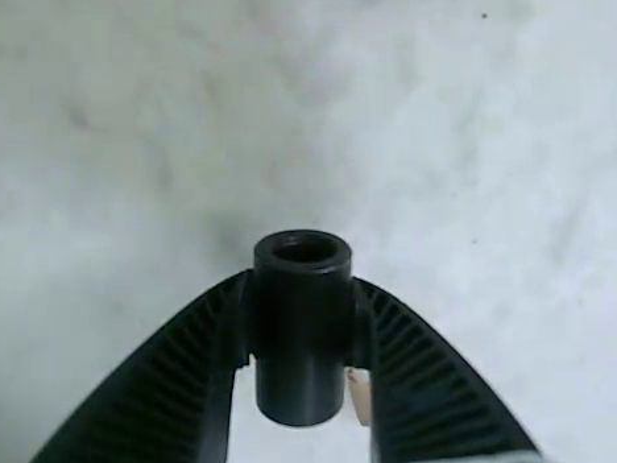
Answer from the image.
(1) How far does the camera sit from the black cylindrical sleeve seen at column 299, row 344?
Solution: 12.3 cm
(2) How far does the surface at column 112, row 202 lie from the point of view of this shot?
Solution: 14.7 cm
(3) Which has more distance from the camera: the surface at column 247, row 1 or the surface at column 470, row 417?
Solution: The surface at column 247, row 1
(4) Work out how far the surface at column 67, row 0 is from the camera's viewpoint.
Solution: 13.5 cm
(5) Say how far the black cylindrical sleeve seen at column 299, row 344 is from the surface at column 27, row 16.
Solution: 9.4 cm
(6) Please report how much more distance separates the camera from the surface at column 27, row 16 than from the surface at column 232, row 318.
Solution: 2.0 cm
